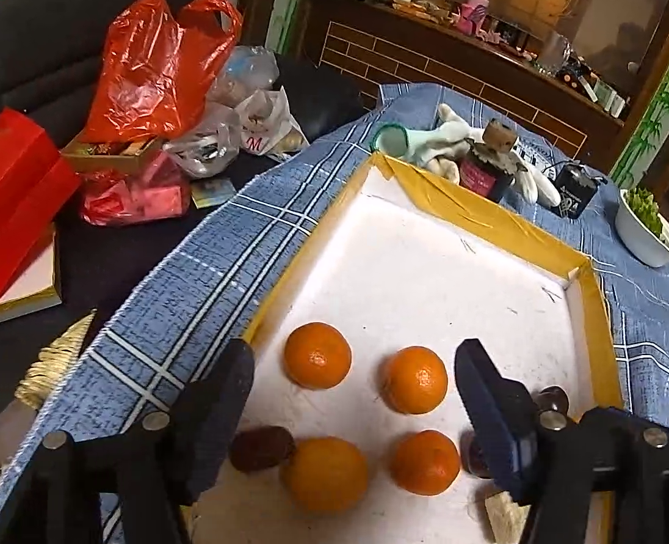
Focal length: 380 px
- Give me the depth of the point at (458, 167).
- 15.0 in.
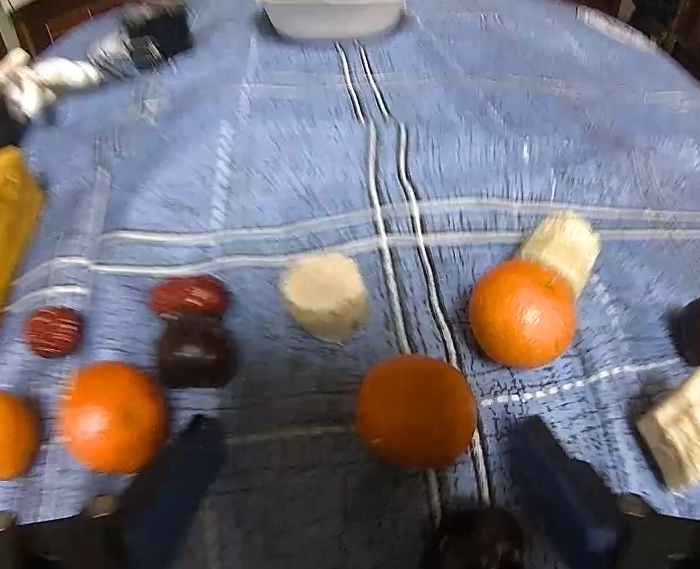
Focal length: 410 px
- Give me the depth of the point at (310, 130).
- 7.6 in.
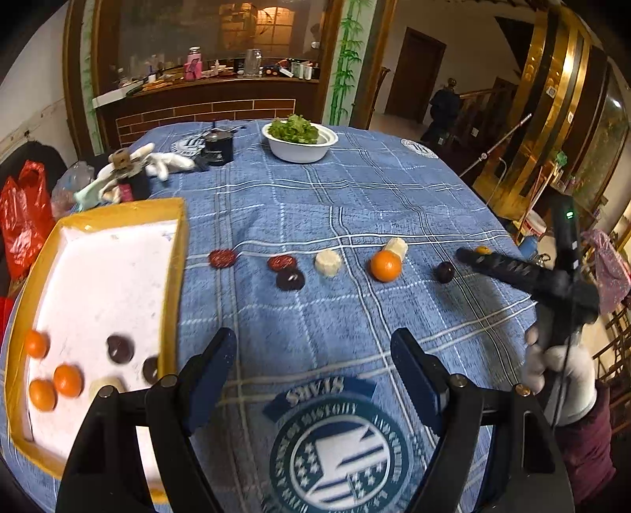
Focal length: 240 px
- Give me the depth of the point at (178, 341).
- 7.7 in.
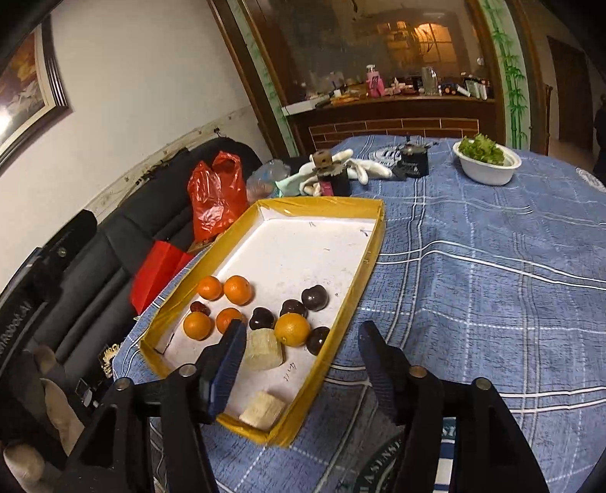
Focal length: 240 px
- Give me the depth of the point at (362, 272).
- 9.4 in.
